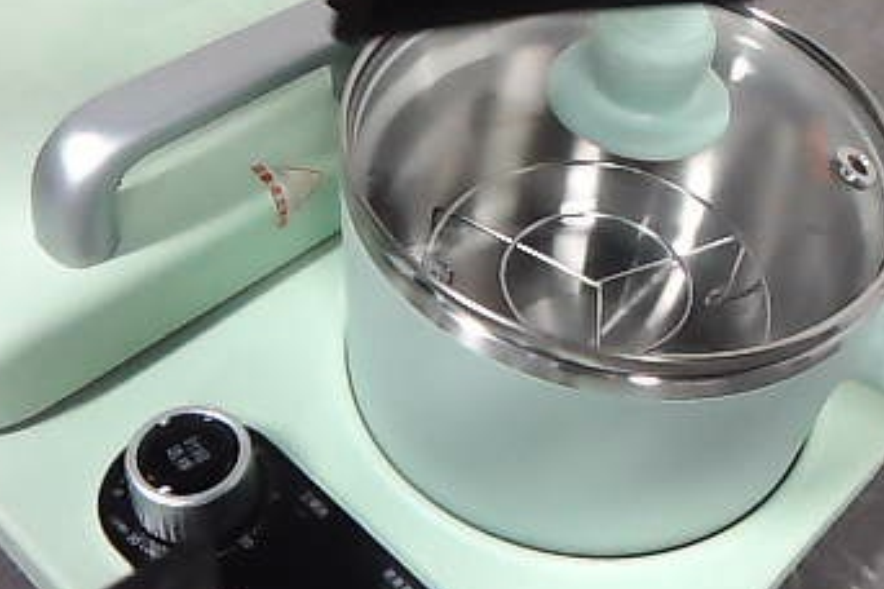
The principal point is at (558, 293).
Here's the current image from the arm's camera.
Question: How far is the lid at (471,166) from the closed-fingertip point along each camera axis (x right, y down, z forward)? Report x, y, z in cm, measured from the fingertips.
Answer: -2.8, -6.9, 24.0

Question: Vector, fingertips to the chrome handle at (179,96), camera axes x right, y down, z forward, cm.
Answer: -10.9, -8.6, 21.1

